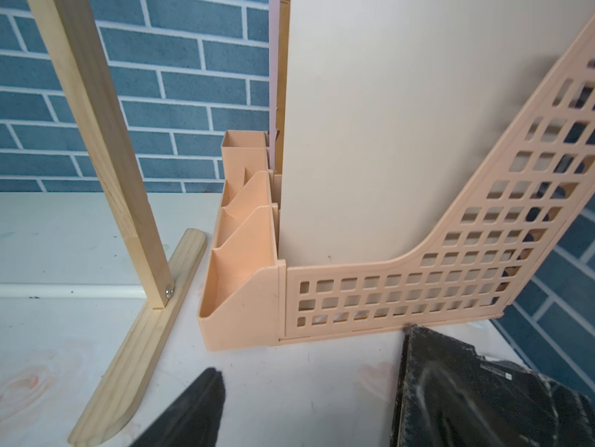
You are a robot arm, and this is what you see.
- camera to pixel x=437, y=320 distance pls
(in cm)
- Around 25.6cm.
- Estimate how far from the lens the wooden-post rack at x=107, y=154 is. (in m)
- 0.180m.
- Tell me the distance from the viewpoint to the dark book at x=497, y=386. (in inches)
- I'd estimate 7.4in.
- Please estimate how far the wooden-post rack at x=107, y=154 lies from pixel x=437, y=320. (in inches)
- Somewhere around 12.6in.
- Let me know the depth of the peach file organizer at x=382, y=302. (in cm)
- Its depth is about 22.9cm.
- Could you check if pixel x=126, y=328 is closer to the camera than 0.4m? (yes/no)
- yes
